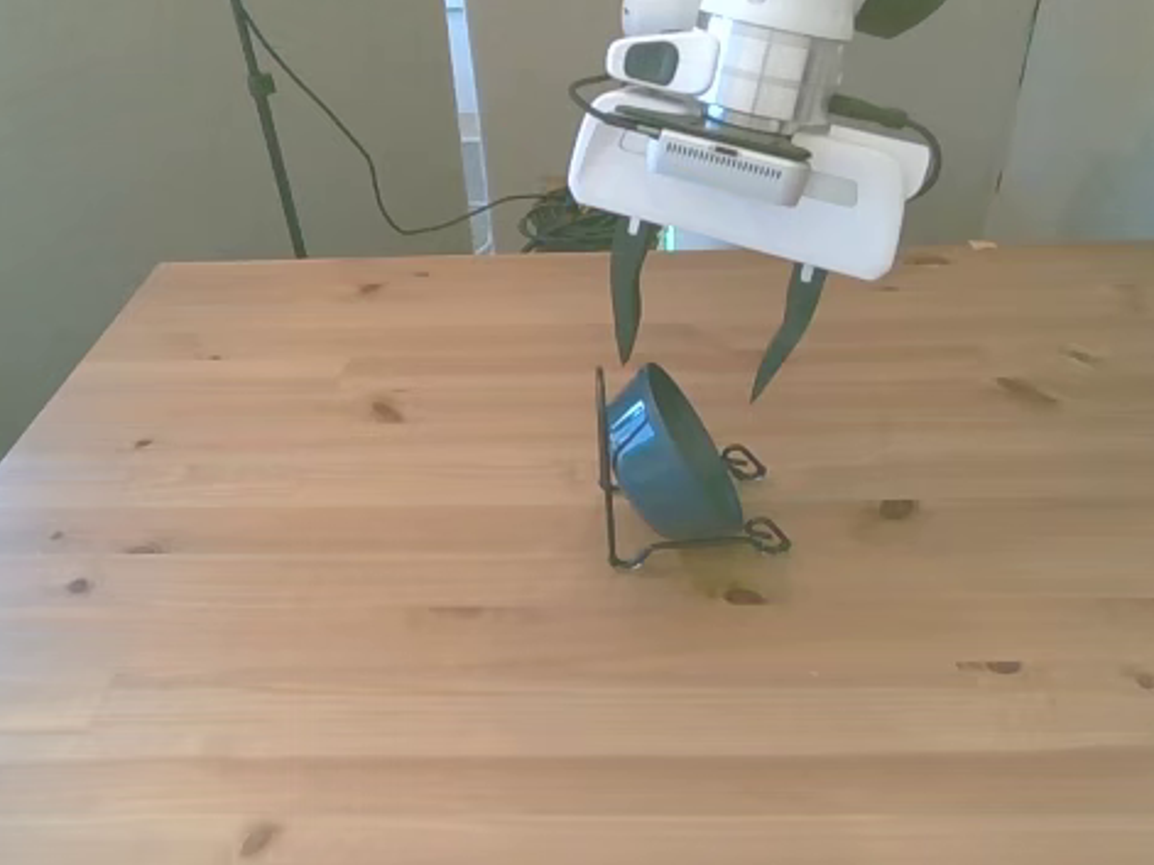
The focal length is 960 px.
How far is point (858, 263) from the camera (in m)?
0.551
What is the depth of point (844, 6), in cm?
51.1
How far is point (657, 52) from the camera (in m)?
0.535
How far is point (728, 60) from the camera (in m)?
0.516
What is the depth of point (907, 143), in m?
0.536
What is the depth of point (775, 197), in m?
0.554
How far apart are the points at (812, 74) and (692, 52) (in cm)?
6.6
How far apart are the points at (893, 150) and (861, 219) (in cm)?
4.1
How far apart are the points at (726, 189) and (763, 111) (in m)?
0.058
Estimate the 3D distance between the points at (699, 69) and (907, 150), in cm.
12.6
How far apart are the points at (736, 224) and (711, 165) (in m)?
0.037
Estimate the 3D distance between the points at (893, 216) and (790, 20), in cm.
12.3
